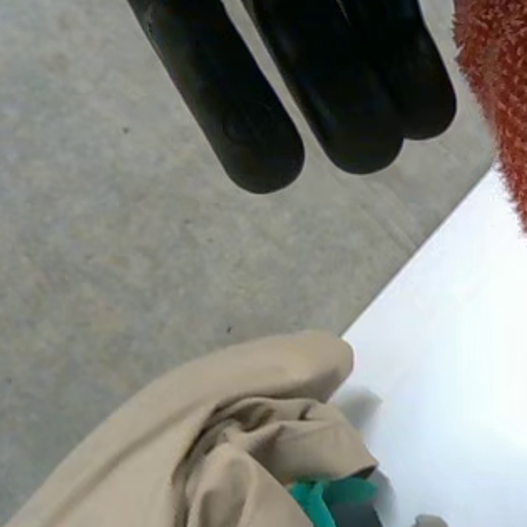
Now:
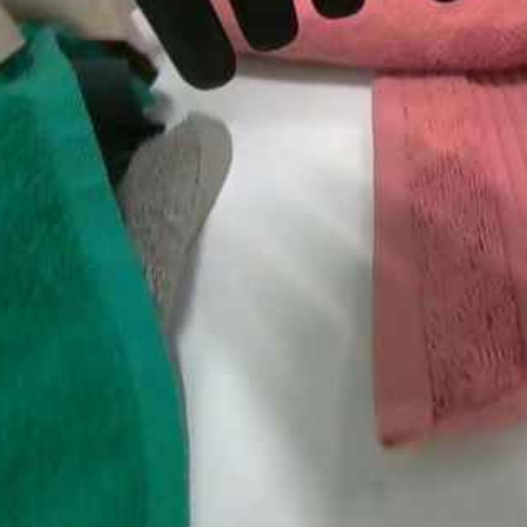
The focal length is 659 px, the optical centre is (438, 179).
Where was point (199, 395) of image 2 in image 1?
out of view
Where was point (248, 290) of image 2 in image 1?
out of view
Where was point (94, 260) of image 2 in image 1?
out of view
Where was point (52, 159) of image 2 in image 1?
out of view
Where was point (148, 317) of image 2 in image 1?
out of view
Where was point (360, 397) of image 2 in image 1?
out of view
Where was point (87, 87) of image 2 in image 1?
out of view
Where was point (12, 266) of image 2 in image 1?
out of view
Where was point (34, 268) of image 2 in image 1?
out of view
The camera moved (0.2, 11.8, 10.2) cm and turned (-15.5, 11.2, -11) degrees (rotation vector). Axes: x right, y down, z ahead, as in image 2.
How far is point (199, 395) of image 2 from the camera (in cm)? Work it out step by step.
In image 1: out of view, so can't triangulate
Depth ~ 21.3 cm
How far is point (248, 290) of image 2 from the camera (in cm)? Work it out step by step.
In image 1: out of view, so can't triangulate
Depth ~ 24.2 cm
